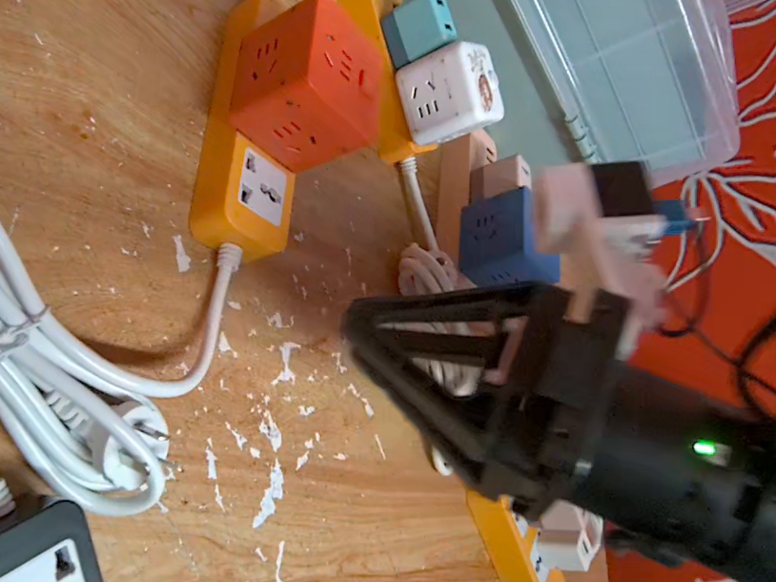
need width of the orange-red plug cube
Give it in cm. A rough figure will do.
9 centimeters
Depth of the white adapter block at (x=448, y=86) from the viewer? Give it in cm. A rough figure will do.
46 centimeters
